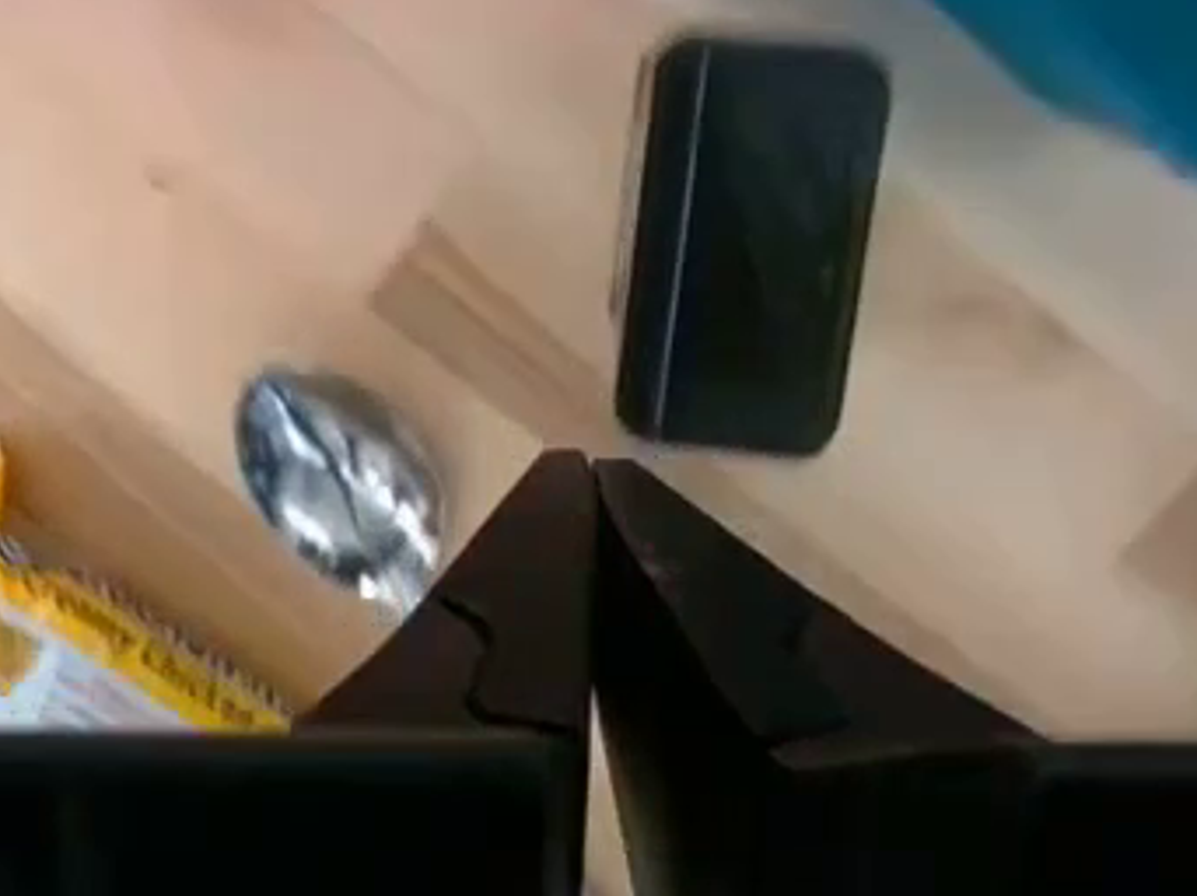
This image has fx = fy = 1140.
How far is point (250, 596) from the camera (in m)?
0.26
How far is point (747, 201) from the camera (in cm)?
15.5
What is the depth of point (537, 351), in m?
0.24
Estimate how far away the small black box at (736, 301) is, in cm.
15.6
